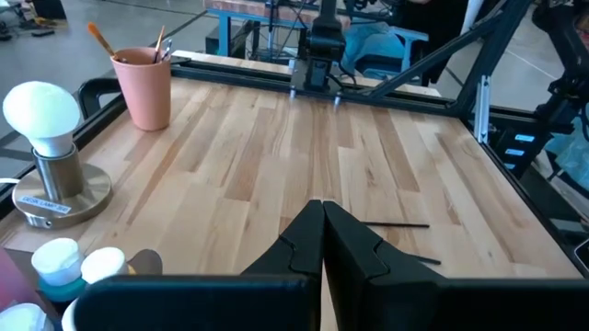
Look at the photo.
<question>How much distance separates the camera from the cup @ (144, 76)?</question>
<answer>Around 45.0 cm.</answer>
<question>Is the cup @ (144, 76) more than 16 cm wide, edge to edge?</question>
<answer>No.</answer>
